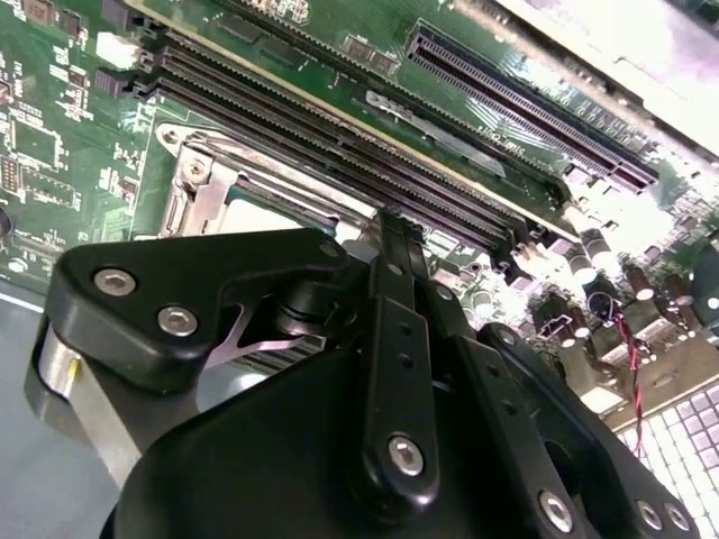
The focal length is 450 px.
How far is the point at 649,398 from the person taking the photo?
0.179 meters

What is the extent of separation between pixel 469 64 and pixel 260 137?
0.069 metres

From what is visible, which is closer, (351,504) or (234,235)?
(351,504)

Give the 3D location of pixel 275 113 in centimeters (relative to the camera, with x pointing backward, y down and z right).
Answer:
(-14.2, -4.9, -2.6)

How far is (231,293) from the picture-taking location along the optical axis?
8.8 centimetres

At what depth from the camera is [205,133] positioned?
0.499 ft

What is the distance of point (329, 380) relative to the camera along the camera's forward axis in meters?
0.079

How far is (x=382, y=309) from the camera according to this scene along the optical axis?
0.305 feet

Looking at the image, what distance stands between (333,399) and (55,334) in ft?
0.152

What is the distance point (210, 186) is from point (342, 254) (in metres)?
0.071

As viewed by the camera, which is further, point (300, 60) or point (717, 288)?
point (717, 288)

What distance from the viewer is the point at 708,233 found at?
0.532 feet

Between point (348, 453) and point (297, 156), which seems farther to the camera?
point (297, 156)

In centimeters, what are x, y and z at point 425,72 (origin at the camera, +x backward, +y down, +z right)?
(-13.4, -5.9, 2.0)

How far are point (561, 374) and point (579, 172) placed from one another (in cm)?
10.0

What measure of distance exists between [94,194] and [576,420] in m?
0.182

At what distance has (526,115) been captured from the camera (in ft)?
0.427

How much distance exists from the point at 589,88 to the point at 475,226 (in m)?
0.058

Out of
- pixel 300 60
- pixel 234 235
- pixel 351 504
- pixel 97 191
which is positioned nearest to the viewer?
pixel 351 504

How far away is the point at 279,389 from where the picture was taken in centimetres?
7.2

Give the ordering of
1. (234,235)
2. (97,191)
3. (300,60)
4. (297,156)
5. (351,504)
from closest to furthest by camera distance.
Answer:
1. (351,504)
2. (234,235)
3. (300,60)
4. (297,156)
5. (97,191)

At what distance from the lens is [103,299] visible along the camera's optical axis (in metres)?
0.068

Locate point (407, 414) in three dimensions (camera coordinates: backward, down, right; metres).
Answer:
(-0.069, 0.023, 0.008)
